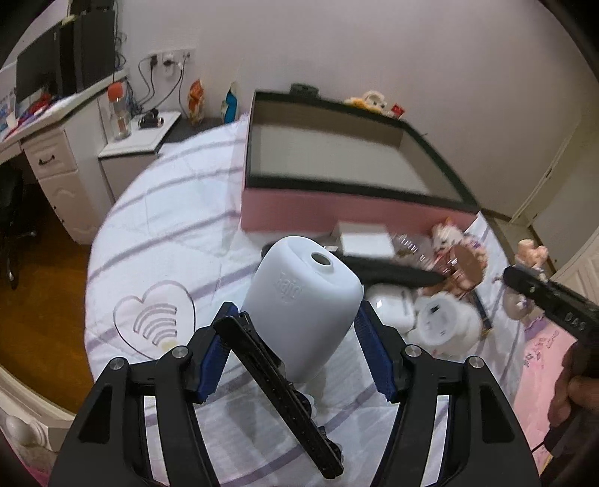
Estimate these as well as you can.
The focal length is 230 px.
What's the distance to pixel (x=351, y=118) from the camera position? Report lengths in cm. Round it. about 34 centimetres
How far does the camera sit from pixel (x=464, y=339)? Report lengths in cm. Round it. about 13 centimetres
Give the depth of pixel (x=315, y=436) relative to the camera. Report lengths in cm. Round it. about 7 centimetres
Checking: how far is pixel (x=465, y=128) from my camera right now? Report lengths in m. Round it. about 1.09 metres
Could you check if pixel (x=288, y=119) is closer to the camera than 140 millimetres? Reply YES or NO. NO
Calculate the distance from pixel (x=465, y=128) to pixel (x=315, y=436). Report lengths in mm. about 1775 millimetres
